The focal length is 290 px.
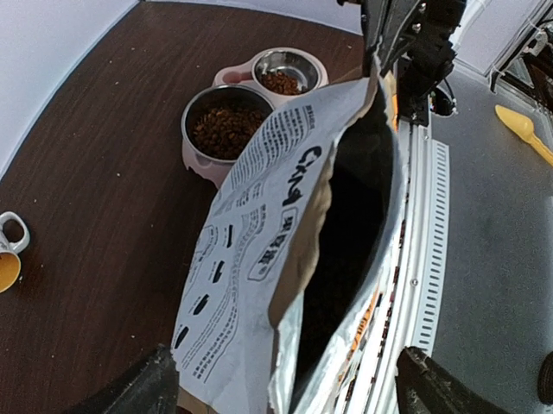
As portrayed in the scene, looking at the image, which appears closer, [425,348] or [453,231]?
[425,348]

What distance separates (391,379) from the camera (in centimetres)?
34.5

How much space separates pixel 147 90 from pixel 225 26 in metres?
0.248

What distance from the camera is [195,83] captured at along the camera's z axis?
0.492 metres

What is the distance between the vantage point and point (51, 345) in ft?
1.024

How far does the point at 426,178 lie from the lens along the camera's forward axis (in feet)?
1.516

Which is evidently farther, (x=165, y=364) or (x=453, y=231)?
(x=453, y=231)

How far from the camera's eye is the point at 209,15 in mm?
578

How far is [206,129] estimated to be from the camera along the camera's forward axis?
39.6cm

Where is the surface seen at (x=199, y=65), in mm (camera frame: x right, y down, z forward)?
(-169, -298, 509)

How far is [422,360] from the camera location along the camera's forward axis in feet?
0.257

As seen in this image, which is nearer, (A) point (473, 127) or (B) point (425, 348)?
(B) point (425, 348)

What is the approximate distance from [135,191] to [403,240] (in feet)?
1.380

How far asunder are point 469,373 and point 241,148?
0.492 m

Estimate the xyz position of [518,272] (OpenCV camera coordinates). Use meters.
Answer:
(0.439, 0.105, 0.415)

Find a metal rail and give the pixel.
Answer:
(433, 216)

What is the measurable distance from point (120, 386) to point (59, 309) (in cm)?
41.2

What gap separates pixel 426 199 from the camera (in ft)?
1.467
